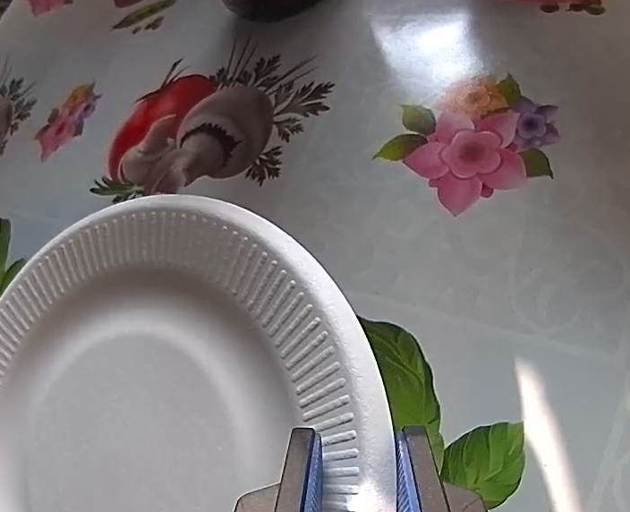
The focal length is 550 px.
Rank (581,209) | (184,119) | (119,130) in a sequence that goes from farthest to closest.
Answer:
(119,130)
(184,119)
(581,209)

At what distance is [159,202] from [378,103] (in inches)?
3.42

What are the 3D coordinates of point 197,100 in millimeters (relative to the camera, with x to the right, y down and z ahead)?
(-56, -74, 250)

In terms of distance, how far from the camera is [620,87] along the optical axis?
159 mm

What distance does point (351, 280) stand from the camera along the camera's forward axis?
171 millimetres

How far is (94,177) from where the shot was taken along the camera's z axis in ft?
0.859

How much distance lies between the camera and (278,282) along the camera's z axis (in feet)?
0.485

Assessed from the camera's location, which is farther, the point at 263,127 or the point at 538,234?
the point at 263,127

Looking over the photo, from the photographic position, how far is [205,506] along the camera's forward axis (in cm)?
14.2

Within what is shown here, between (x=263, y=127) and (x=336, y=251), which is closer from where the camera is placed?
(x=336, y=251)

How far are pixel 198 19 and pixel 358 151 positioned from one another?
0.161 m

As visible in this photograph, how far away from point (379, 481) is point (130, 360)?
0.097 m

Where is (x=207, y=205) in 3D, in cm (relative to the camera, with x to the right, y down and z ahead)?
(-3.3, -1.6, 16.6)

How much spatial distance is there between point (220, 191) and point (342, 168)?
52mm

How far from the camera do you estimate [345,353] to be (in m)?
0.130

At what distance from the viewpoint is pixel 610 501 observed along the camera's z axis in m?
0.112

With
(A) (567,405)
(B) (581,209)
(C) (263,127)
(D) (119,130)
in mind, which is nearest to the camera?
(A) (567,405)

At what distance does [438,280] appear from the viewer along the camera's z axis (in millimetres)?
159

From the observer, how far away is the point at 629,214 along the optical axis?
14.1cm

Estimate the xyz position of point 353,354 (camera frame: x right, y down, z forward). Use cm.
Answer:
(0.9, 2.4, 13.0)

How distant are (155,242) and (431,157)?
0.313ft

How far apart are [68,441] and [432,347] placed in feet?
0.421
